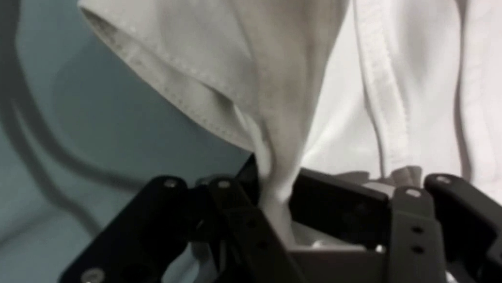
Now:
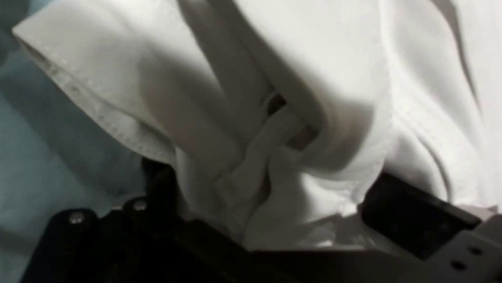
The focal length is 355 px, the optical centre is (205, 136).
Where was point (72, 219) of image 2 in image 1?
on the gripper
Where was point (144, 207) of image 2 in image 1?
on the gripper
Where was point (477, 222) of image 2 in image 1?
on the gripper
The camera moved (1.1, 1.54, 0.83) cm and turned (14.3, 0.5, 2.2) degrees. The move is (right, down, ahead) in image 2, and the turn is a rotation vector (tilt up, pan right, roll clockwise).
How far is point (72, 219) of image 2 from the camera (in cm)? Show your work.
In image 1: it moves with the camera, so can't triangulate
Depth ≈ 10.5 cm
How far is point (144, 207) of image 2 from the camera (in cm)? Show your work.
In image 1: it moves with the camera, so can't triangulate
Depth ≈ 11.4 cm
